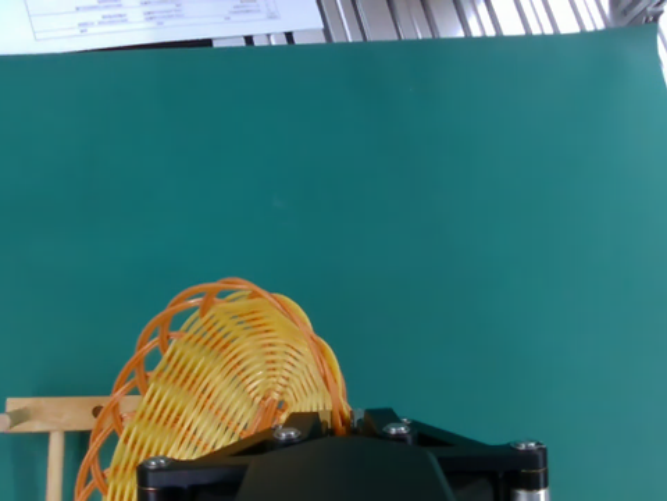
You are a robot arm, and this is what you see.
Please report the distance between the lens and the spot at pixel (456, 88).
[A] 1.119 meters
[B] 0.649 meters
B
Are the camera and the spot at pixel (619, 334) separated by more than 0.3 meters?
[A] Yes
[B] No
A
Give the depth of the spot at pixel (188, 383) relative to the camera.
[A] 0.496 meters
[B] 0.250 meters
B
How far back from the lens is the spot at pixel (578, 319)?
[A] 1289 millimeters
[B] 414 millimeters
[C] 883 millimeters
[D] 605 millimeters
D
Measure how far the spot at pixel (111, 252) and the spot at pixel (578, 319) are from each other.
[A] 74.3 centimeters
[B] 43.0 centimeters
B
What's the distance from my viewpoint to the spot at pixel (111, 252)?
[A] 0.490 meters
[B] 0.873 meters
A
